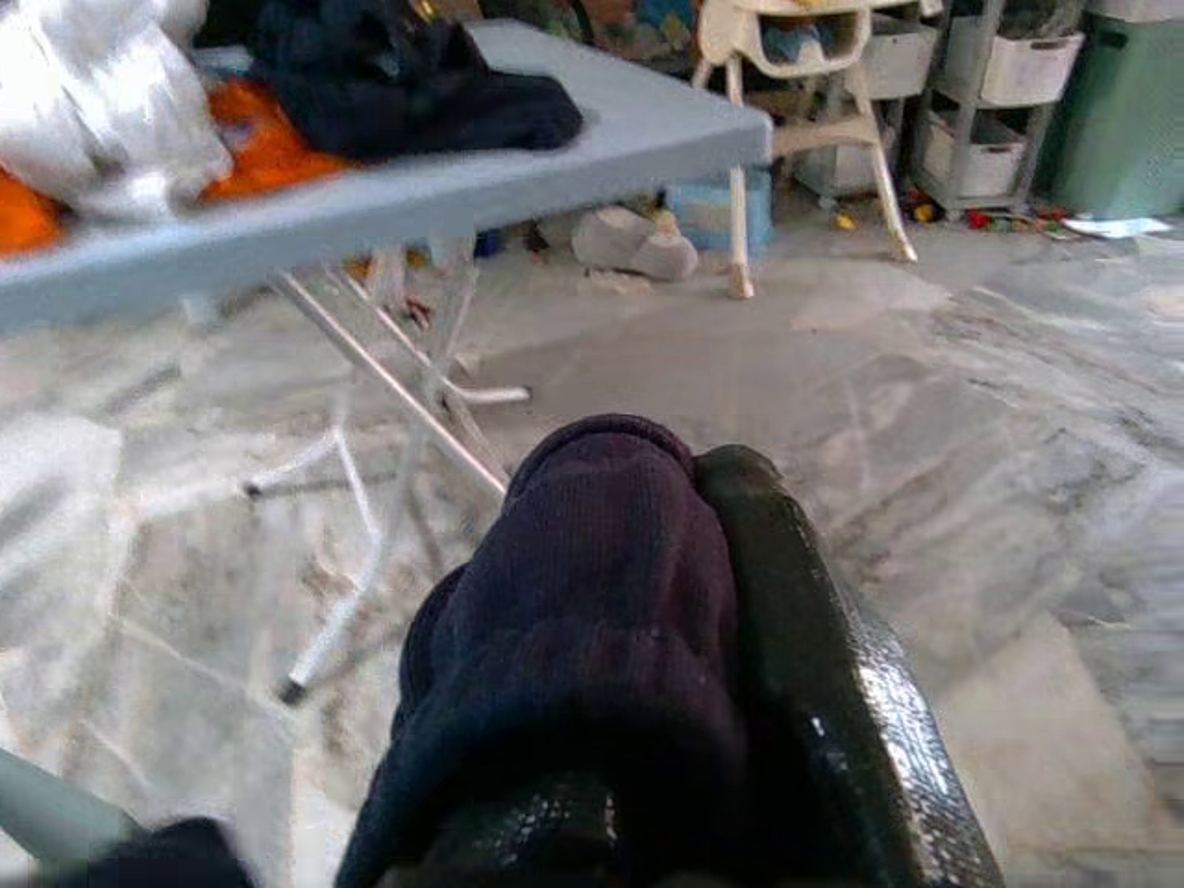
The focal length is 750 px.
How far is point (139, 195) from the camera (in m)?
0.608
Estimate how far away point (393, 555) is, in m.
1.245
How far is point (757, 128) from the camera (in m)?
0.746
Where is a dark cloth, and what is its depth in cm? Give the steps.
Position in the image: (376, 84)
Edges: (259, 80), (554, 80)
Apparent span = 554 - 259 = 295 px
True span ≈ 27.4 cm
Distance = focal length × true span / apparent span = 750 × 27.4 / 295 = 69.7 cm
